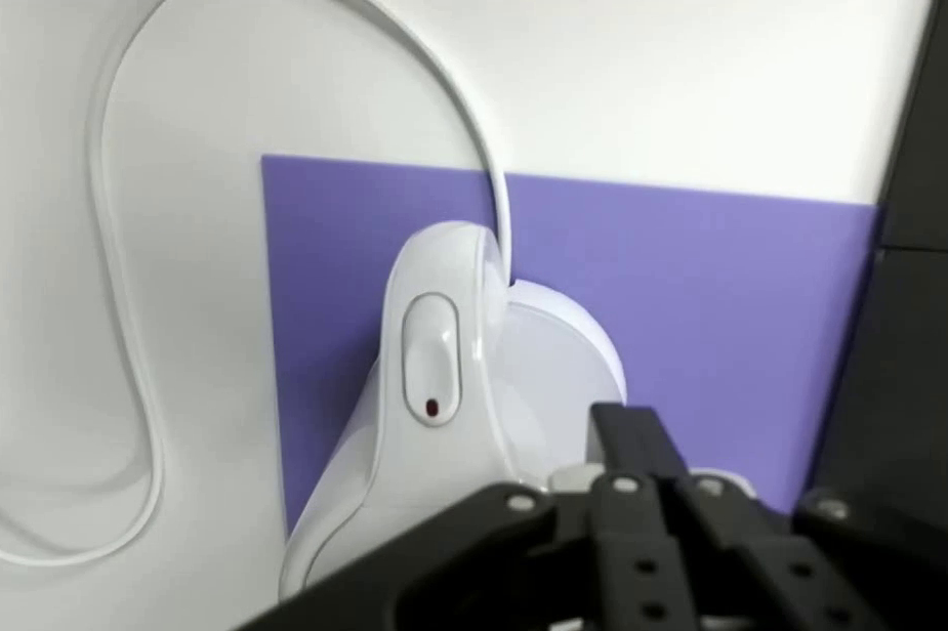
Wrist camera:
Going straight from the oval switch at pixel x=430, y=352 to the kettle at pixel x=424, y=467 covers 0.03 m.
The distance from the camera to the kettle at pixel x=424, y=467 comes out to 0.22 m.
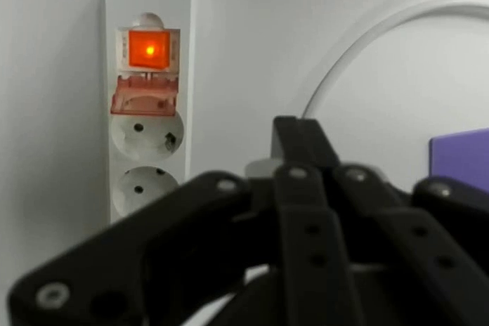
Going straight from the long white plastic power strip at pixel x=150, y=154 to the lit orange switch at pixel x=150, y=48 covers 0.06 m.
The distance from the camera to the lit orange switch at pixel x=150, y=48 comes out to 0.28 m.
